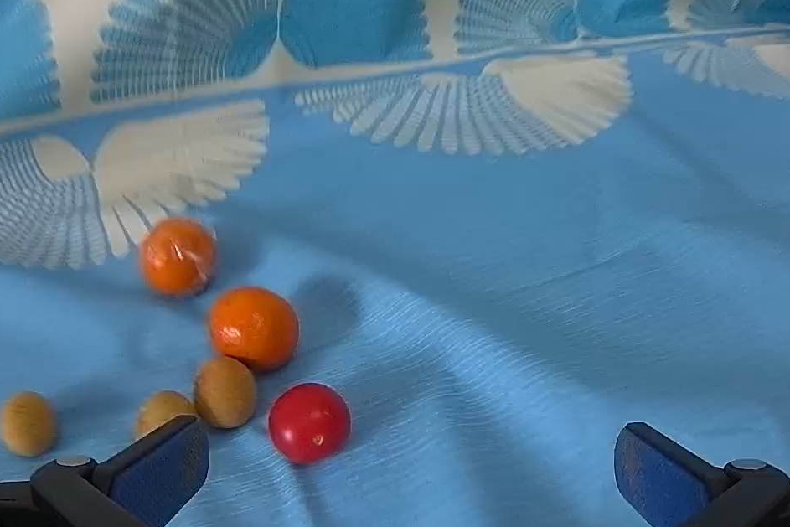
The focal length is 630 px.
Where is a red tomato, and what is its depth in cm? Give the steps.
Pixel: (309, 420)
Opposite edges: (269, 436), (346, 407)
Size in the image = √((346 - 269)² + (436 - 407)²) = 82 px
Physical size ≈ 2.9 cm
Distance = focal length · physical size / size in the image = 630 · 2.9 / 82 = 22.3 cm
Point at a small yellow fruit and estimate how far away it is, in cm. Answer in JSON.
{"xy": [225, 386], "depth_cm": 22.8}
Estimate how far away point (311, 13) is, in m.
0.427
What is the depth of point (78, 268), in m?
0.301
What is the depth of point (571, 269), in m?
0.295
